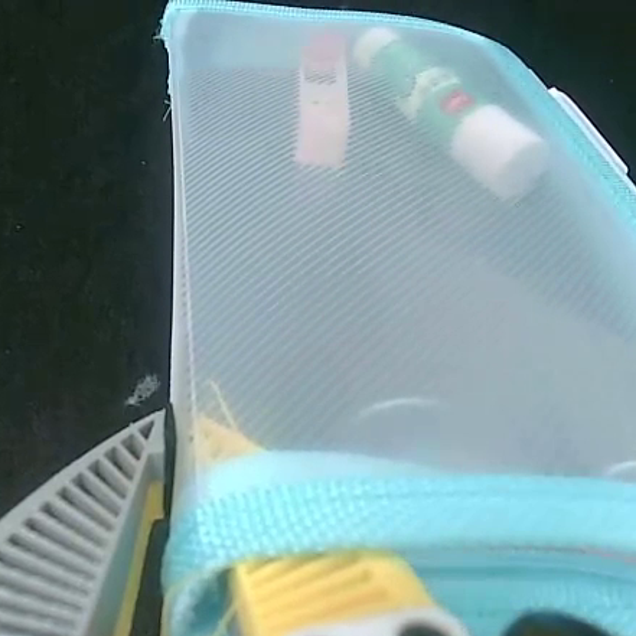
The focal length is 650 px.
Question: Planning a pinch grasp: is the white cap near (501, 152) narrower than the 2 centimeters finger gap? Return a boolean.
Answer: False

